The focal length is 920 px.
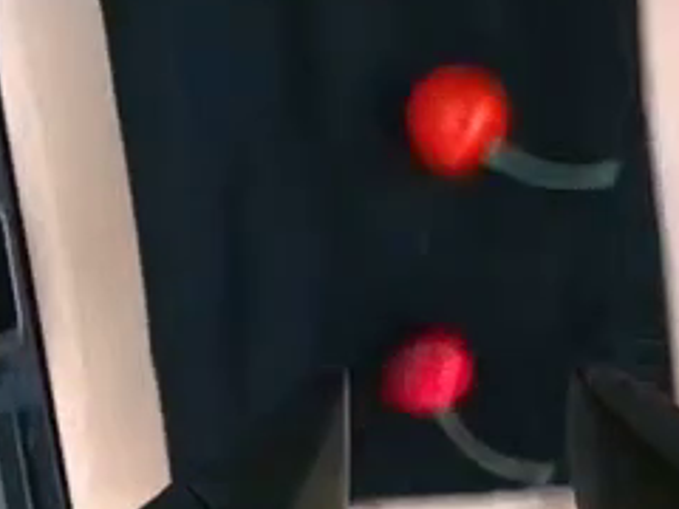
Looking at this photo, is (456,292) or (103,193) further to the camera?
(103,193)

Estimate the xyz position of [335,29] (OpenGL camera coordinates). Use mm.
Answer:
(-1, 60, -243)

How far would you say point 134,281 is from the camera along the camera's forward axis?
0.900 ft

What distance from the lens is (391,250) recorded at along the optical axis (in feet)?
0.795

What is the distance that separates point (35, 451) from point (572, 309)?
0.166 meters

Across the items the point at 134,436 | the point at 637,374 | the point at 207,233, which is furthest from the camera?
the point at 134,436

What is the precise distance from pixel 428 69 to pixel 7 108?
13.2 cm

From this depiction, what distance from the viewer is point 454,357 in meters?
0.230

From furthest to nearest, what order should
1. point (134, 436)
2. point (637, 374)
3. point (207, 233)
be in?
1. point (134, 436)
2. point (207, 233)
3. point (637, 374)

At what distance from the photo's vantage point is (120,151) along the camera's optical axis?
0.275 meters

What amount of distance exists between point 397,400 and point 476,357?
0.076 ft

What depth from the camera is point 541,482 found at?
0.232m

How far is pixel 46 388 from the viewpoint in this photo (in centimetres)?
28.4

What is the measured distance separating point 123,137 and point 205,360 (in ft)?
0.216

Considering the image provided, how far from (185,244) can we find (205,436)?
5.3 centimetres

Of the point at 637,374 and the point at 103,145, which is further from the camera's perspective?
the point at 103,145

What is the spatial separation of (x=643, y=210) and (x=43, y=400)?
0.183 m

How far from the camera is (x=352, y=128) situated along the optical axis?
0.244 metres

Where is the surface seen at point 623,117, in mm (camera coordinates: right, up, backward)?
(75, 36, -237)

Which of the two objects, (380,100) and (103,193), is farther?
(103,193)

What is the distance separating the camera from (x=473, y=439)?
0.771 feet

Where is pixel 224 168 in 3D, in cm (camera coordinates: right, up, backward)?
(-3.1, 2.3, -25.1)

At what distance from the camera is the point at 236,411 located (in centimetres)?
25.2
